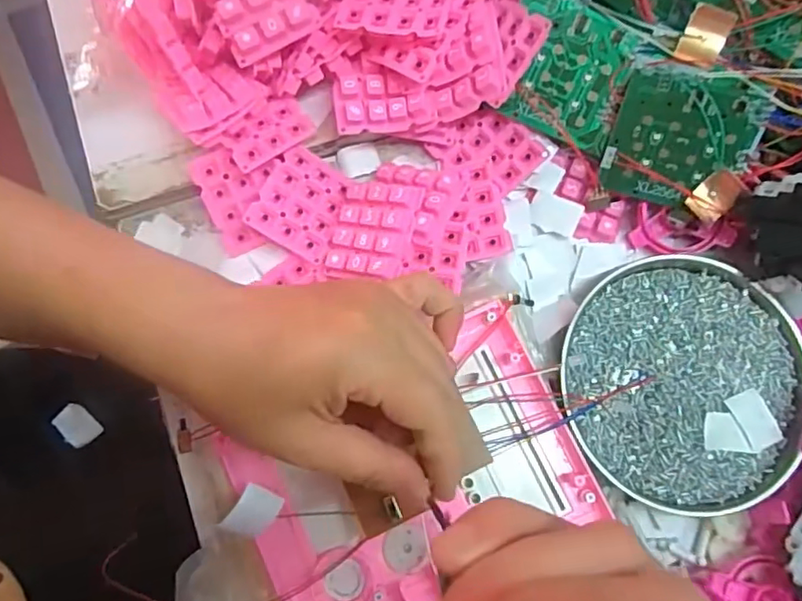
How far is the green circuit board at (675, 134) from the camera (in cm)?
33.1
